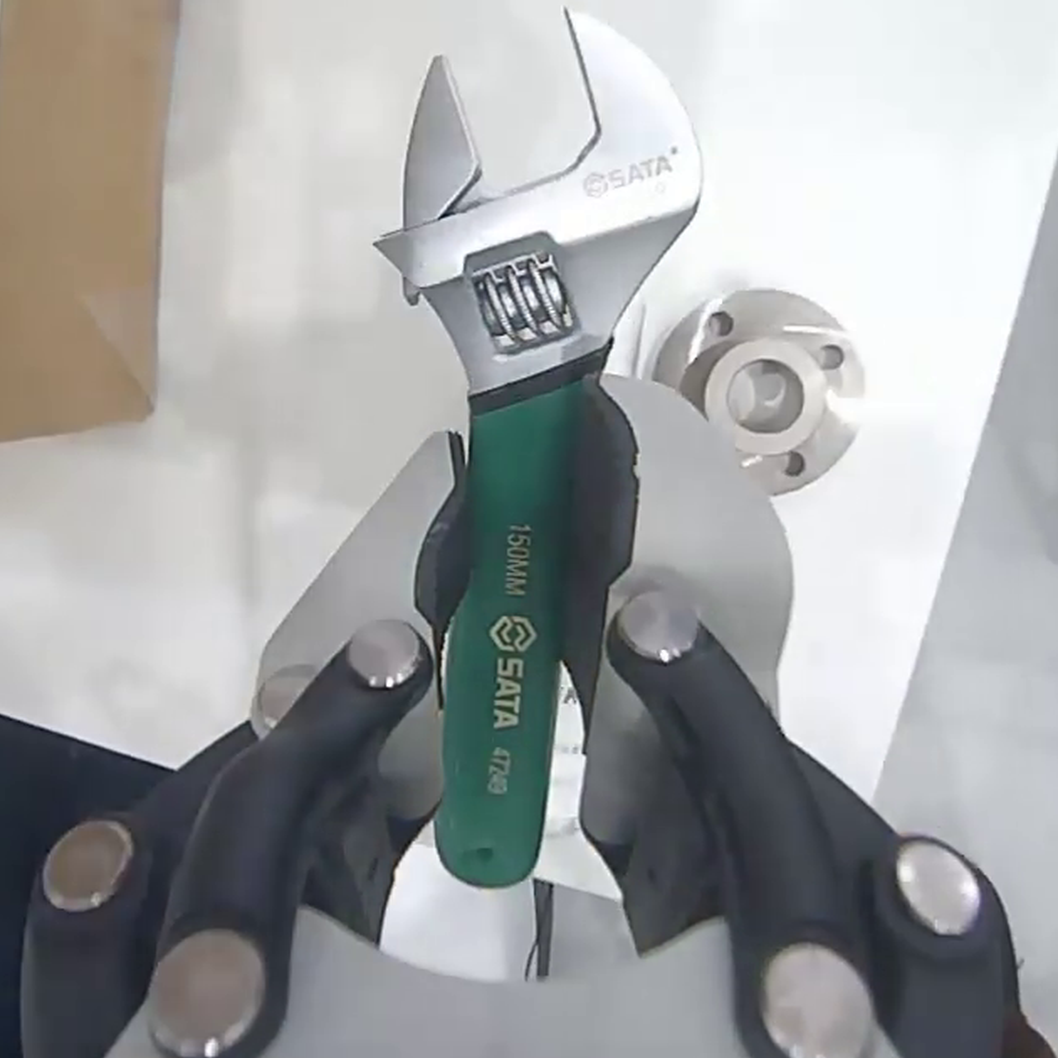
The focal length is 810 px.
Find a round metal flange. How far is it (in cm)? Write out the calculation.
Position in the image: (766, 365)
Endpoints: (700, 306), (846, 449)
Size in the image = √((846 − 700)² + (449 − 306)²) = 204 px
Actual size ≈ 5.3 cm
Depth = focal length × actual size / size in the image = 810 × 5.3 / 204 = 21.0 cm
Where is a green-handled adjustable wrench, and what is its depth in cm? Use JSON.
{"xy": [534, 272], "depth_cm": 11.9}
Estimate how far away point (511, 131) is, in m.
0.22
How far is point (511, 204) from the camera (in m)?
0.12
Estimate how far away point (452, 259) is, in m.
0.12
